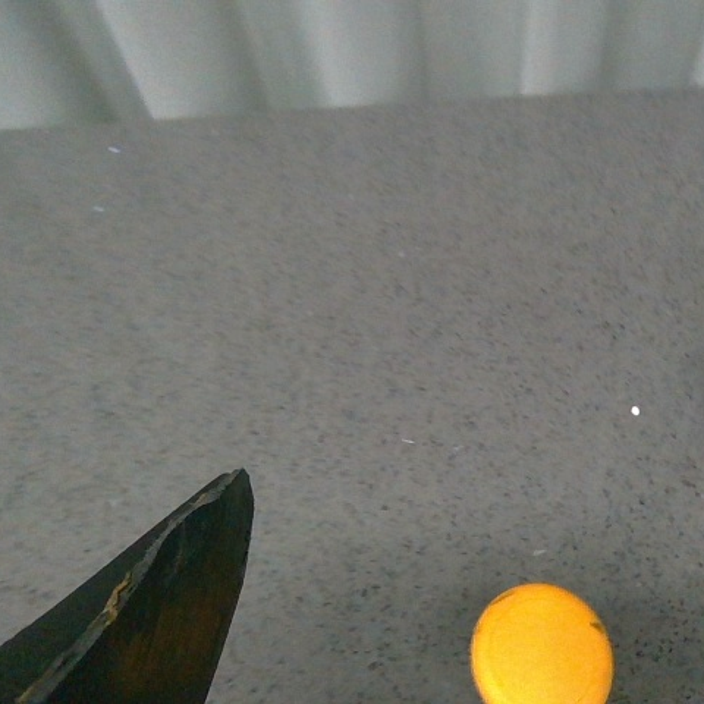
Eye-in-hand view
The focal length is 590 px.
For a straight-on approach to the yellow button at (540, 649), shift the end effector 0.02 meters to the right and 0.08 meters down.
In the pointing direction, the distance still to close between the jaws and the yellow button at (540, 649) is 0.02 meters.
